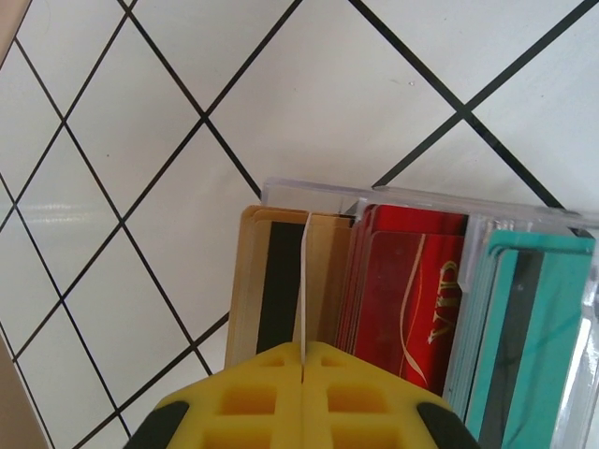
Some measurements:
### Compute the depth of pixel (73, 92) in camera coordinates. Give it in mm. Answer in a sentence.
Judging by eye, pixel (73, 92) is 275 mm from the camera.

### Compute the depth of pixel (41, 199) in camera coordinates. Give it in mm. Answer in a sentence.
Judging by eye, pixel (41, 199) is 302 mm from the camera.

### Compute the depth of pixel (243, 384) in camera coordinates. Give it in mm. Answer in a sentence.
Judging by eye, pixel (243, 384) is 71 mm from the camera.

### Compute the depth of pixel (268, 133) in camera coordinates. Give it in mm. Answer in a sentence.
Judging by eye, pixel (268, 133) is 199 mm from the camera.

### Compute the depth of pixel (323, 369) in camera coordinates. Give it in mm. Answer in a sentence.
Judging by eye, pixel (323, 369) is 76 mm from the camera.

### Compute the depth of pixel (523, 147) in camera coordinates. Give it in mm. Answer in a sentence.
Judging by eye, pixel (523, 147) is 145 mm from the camera.

